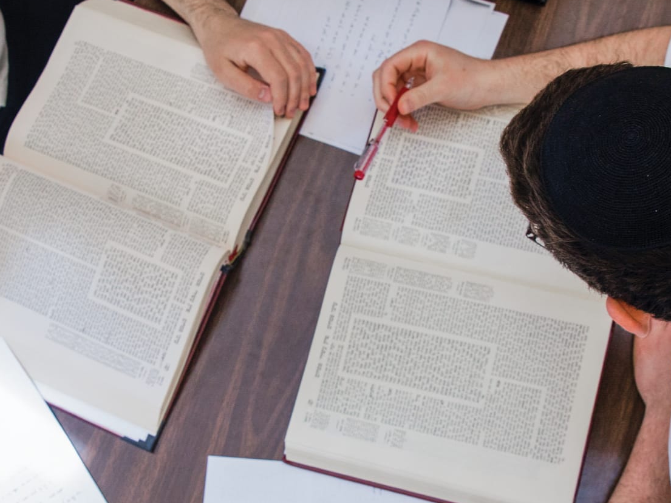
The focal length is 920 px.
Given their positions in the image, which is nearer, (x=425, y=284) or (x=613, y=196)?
(x=613, y=196)

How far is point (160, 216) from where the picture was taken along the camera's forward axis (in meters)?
1.16

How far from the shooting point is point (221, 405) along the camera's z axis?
1113 mm

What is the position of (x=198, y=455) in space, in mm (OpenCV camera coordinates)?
(-167, 247, 1100)

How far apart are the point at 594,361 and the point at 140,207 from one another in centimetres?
59

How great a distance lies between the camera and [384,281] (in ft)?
3.66

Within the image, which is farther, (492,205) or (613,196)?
(492,205)

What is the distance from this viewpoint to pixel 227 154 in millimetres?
1177

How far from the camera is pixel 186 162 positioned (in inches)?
46.4

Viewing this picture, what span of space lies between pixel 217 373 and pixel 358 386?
0.59ft

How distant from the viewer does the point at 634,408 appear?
1089mm

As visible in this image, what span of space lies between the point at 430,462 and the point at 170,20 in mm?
685

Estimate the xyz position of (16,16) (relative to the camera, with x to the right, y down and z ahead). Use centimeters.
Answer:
(-54, -40, 152)

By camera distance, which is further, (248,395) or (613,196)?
(248,395)

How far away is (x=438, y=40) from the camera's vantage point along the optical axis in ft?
4.10

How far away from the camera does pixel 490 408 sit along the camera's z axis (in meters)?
1.06

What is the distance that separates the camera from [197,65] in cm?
123

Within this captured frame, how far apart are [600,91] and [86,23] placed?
0.75 meters

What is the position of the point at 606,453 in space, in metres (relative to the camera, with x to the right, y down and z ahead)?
(0.31, 0.24, 1.08)

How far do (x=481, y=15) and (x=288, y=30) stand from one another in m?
0.26

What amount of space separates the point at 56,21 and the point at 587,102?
1040mm
